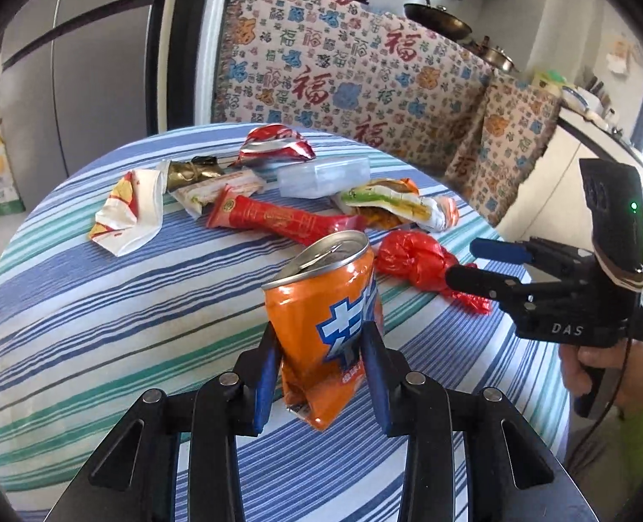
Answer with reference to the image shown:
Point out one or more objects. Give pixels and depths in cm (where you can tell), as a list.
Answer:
- white paper wrapper (127,210): 18.8 cm
- striped tablecloth (88,320)
- clear plastic box (322,176)
- dented orange soda can (322,286): 9.3 cm
- patterned cloth (365,74): 68.3 cm
- long red wrapper (280,218): 20.0 cm

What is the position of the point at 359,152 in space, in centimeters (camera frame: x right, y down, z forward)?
(6.4, -18.5, 41.5)

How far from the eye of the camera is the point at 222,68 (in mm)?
599

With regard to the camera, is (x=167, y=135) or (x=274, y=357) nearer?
(x=274, y=357)

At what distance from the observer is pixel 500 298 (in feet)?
0.404

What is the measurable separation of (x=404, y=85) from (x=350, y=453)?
97.2 cm

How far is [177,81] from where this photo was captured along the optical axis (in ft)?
1.800

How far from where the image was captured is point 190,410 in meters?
0.065

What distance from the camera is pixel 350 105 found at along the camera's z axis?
2.517ft

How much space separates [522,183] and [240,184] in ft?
3.184

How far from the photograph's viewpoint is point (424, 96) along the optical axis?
753 millimetres

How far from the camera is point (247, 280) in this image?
0.613 feet

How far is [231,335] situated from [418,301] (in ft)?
0.504

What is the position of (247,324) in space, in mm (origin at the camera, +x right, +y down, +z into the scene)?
(-49, 42, 164)

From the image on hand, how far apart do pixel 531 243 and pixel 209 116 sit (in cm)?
88.8

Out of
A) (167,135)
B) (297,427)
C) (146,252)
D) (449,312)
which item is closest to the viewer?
(297,427)

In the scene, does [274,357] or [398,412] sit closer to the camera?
[398,412]

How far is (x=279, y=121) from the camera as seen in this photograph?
2.571ft
